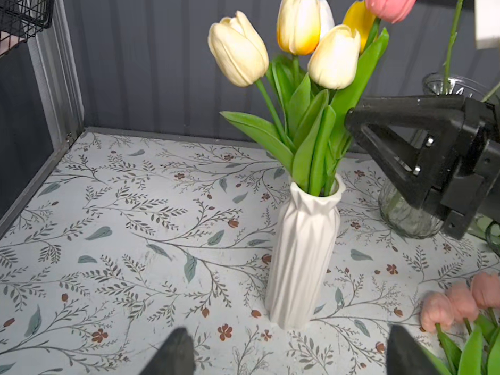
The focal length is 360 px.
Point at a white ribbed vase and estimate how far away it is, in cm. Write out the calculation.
Position in the image: (303, 253)
Opposite edges: (274, 246), (331, 255)
Span in pixels = sqrt((331 - 274)**2 + (255 - 246)**2) = 58 px
Real span ~ 5.6 cm
Distance from the camera = focal length * real span / span in pixels = 360 * 5.6 / 58 = 34.8 cm
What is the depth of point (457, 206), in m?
0.22
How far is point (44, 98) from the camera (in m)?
0.59
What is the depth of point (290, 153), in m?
0.29
